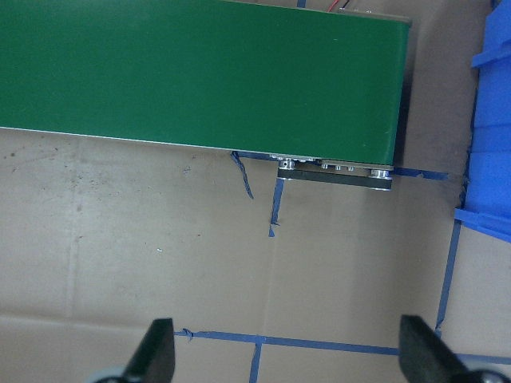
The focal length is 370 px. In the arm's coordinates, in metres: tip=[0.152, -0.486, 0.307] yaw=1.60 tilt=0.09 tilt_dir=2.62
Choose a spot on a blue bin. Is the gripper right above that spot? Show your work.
Blue bin: pixel (485, 213)
Where the gripper would land: (256, 228)
Gap right in the image ≈ 0.264 m
Gap up in the image ≈ 0.016 m
Image right, in the arm's axes = (cos(yaw), sin(yaw)) = (cos(1.60), sin(1.60)) = (-0.029, 1.000)
Image up, in the arm's axes = (-sin(yaw), cos(yaw)) = (-1.000, -0.029)
Move = gap right * image right + gap up * image up = 0.264 * (-0.029, 1.000) + 0.016 * (-1.000, -0.029) = (-0.024, 0.264) m
New position = tip + move = (0.152, -0.486) + (-0.024, 0.264) = (0.128, -0.222) m
Distance to move = sqrt((-0.024)^2 + 0.264^2) = 0.265 m
Lined up (within 0.02 m)? 0.265 >= 0.02, so no
